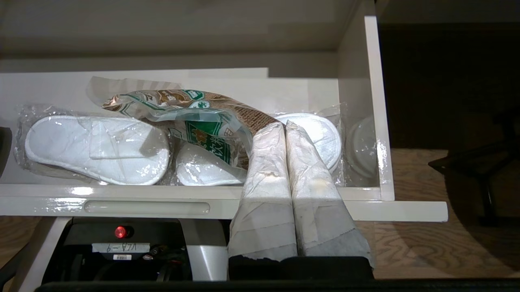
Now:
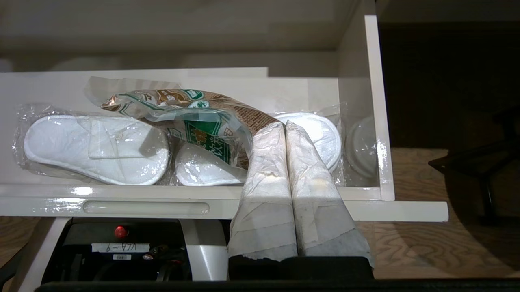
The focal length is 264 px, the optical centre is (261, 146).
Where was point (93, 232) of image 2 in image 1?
[93, 232]
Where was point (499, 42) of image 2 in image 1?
[499, 43]
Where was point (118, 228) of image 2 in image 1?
[119, 228]
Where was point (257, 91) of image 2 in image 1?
[257, 92]
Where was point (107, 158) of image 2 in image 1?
[108, 159]
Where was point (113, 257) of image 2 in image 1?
[114, 257]
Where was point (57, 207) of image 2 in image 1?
[59, 207]
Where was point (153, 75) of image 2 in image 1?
[154, 76]
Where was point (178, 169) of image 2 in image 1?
[178, 169]
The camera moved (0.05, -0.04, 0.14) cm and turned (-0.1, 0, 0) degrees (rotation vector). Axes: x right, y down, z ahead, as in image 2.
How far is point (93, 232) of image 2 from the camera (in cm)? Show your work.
In image 1: (93, 232)
Lens distortion: small
Corrected for the turn = (93, 232) rotated by (0.1, 0, 0) degrees = (93, 231)
Disparity in y = 231 - 232 = -1 px, too small to triangulate
Depth by eye ≈ 58.1 cm
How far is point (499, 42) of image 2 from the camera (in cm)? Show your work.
In image 1: (499, 43)
Lens distortion: small
Corrected for the turn = (499, 43) rotated by (0.1, 0, 0) degrees = (499, 42)
Disparity in x = 499 - 499 = 0 px, too small to triangulate
Depth by eye ≈ 89.9 cm
